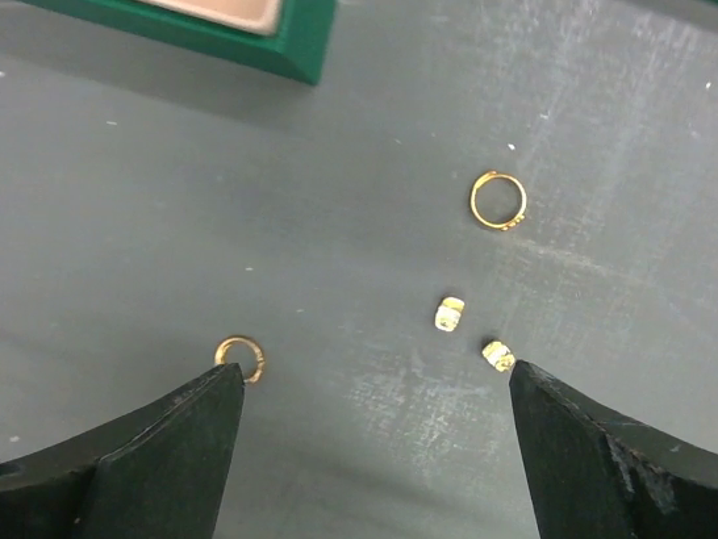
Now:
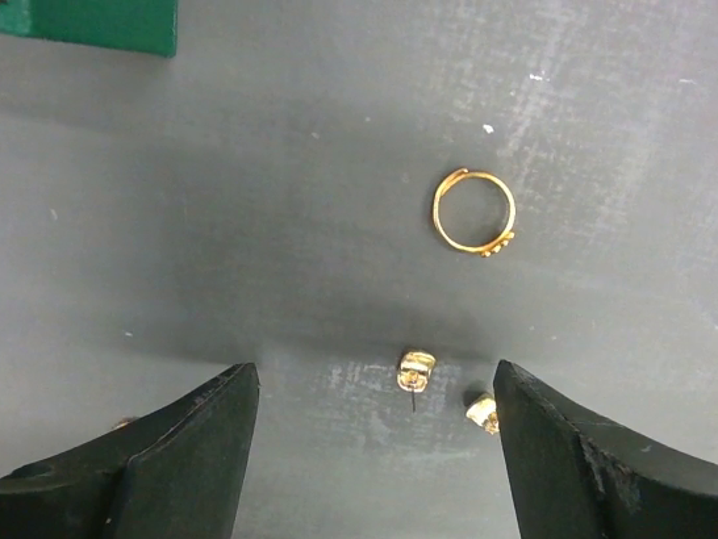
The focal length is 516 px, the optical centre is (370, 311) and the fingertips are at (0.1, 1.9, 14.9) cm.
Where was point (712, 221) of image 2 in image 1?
[663, 223]
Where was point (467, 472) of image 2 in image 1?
[480, 407]
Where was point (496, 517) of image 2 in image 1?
[503, 453]
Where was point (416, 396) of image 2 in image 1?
[447, 336]
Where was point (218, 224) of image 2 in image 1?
[327, 196]
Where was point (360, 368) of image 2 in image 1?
[409, 310]
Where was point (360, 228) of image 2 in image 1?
[420, 206]
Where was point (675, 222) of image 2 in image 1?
[637, 222]
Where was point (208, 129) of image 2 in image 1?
[330, 133]
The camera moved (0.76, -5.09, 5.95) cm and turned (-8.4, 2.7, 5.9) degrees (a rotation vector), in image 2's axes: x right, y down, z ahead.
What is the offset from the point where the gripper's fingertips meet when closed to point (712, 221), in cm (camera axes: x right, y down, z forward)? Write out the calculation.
Same point in image 1: (663, 223)
Lens distortion: small
Without the rotation = (663, 223) rotated by (8.4, -2.7, -5.9) degrees = (628, 117)
Shift in y = 117 − 221 = -104 px
Pixels from centre = 117 − 311 = -194 px
Depth = (focal length × move down − pixels from centre × move ahead) ÷ shift = (516 × (-5.09) − (-194) × 5.95) ÷ (-104) = (-2626.44 − (-1154.3)) ÷ (-104) = -1472.14 ÷ (-104) = 14.2 cm
Right of the camera = (x − centre x) × depth ÷ focal length = (712 − 370) × 14.2 ÷ 516 = 9.4 cm
Down from the camera = (y − centre y) × depth ÷ focal length = (221 − 311) × 14.2 ÷ 516 = -2.5 cm
From the fingertips = (right, down, depth) − fingertips = (9.4, -2.5, 14.2) − (0.1, 1.9, 14.9) = (9.3, -4.4, -0.7) cm
Between the fingers? no
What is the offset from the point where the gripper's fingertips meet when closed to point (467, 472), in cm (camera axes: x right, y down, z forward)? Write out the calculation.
Same point in image 1: (480, 407)
Lens distortion: small
Without the rotation = (480, 407) rotated by (8.4, -2.7, -5.9) degrees = (459, 320)
Shift in y = 320 − 472 = -152 px
Pixels from centre = 320 − 311 = 9 px
Depth = (focal length × move down − pixels from centre × move ahead) ÷ shift = (516 × (-5.09) − 9 × 5.95) ÷ (-152) = (-2626.44 − 53.55) ÷ (-152) = -2679.99 ÷ (-152) = 17.6 cm
Right of the camera = (x − centre x) × depth ÷ focal length = (467 − 370) × 17.6 ÷ 516 = 3.3 cm
Down from the camera = (y − centre y) × depth ÷ focal length = (472 − 311) × 17.6 ÷ 516 = 5.5 cm
From the fingertips = (right, down, depth) − fingertips = (3.3, 5.5, 17.6) − (0.1, 1.9, 14.9) = (3.2, 3.6, 2.7) cm
Between the fingers? no
